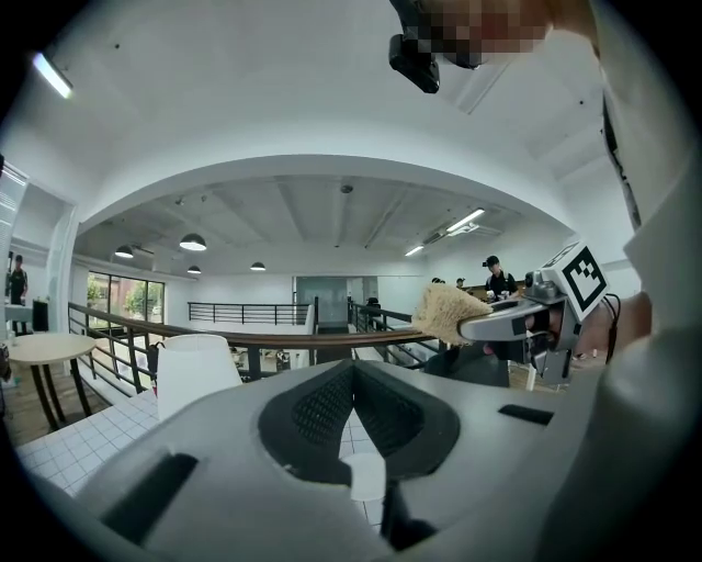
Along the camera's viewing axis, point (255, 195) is 3260 mm out.
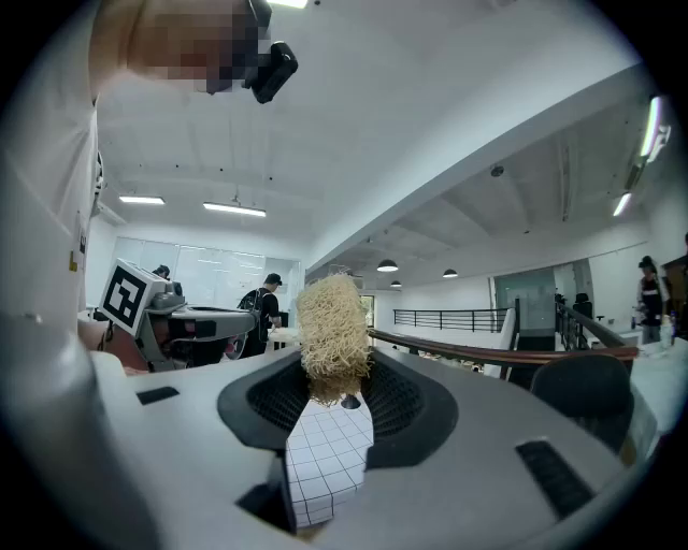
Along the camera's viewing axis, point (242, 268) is 3641 mm out.
